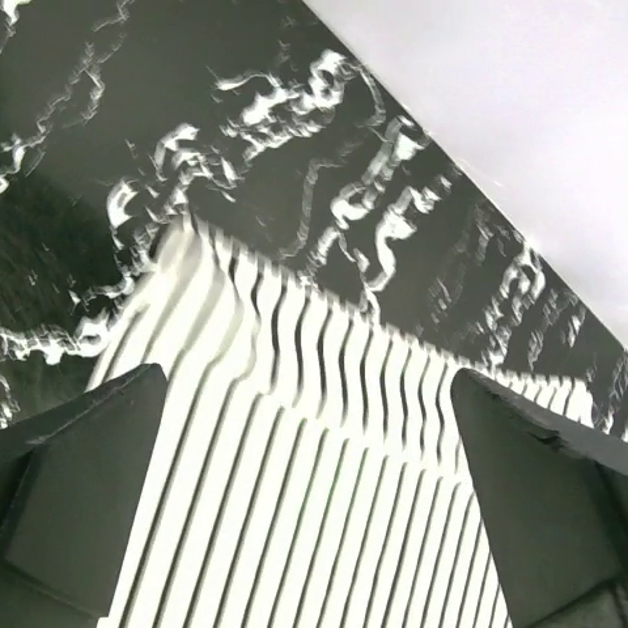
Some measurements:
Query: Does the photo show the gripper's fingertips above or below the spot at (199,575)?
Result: above
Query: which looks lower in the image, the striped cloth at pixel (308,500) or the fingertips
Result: the striped cloth at pixel (308,500)
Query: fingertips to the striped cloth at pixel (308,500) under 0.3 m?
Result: yes
